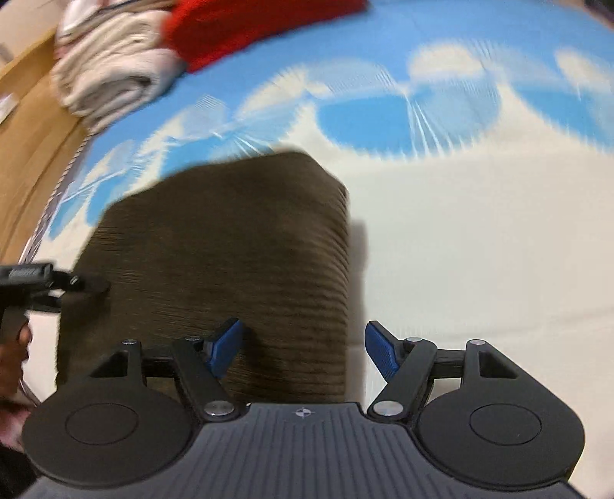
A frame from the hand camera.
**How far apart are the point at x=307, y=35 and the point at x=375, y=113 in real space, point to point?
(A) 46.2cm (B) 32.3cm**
A

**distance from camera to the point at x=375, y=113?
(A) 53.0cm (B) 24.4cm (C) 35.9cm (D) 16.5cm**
C

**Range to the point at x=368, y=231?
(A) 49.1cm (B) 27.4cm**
B

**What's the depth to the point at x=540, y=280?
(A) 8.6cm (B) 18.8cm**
B

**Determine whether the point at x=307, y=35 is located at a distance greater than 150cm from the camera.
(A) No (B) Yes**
A

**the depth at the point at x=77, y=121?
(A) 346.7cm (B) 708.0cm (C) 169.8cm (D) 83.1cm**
D

